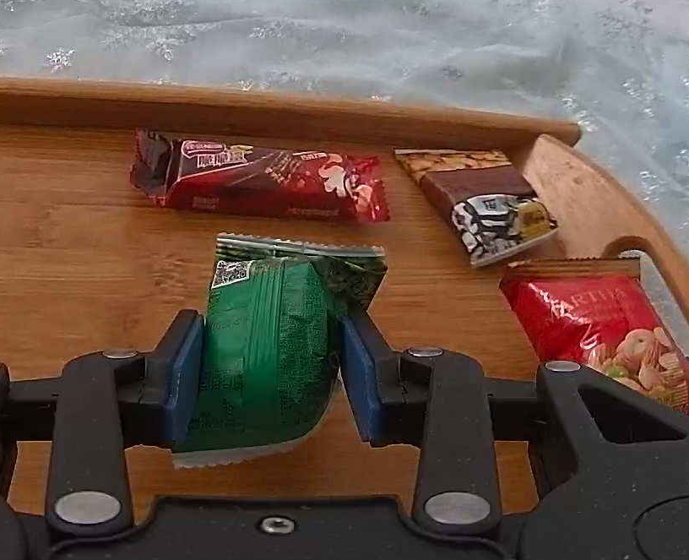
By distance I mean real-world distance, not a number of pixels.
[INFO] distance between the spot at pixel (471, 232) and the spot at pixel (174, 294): 11.2cm
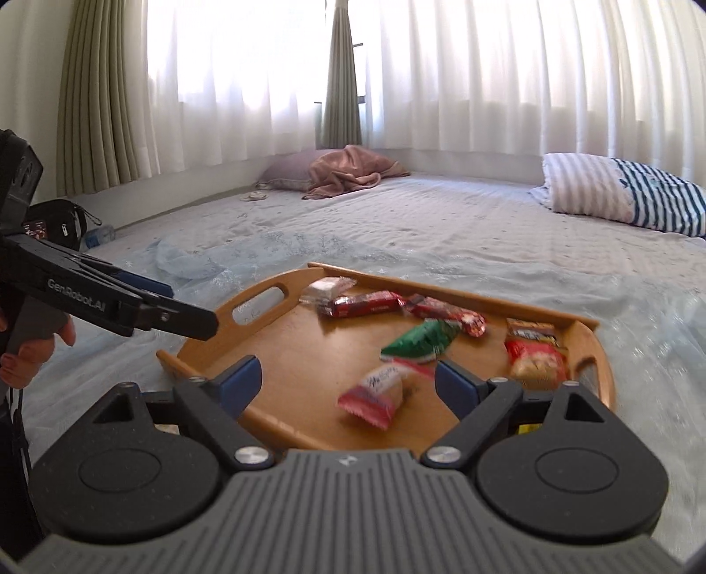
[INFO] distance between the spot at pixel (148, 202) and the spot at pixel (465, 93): 148.1cm
